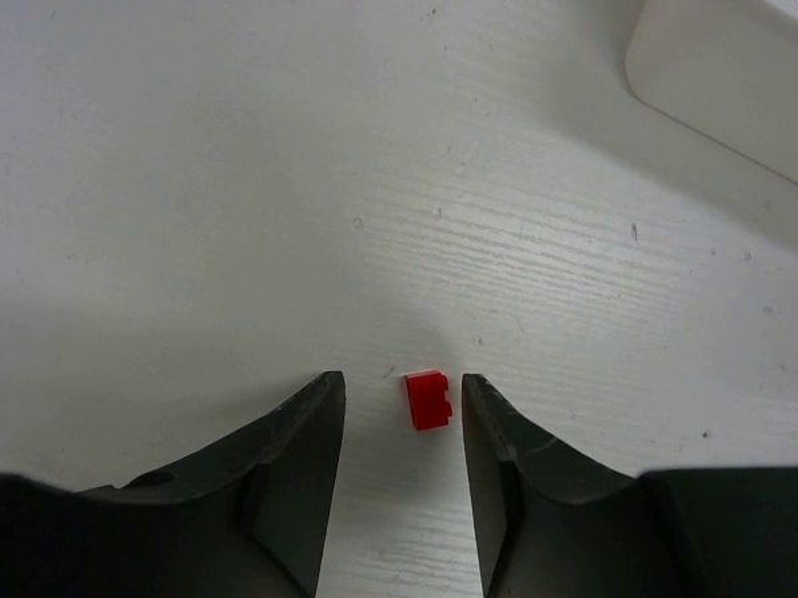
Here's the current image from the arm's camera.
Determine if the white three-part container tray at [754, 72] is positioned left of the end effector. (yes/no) no
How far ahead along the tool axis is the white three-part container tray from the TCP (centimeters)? 5.3
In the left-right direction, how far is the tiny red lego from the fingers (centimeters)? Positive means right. 0.6
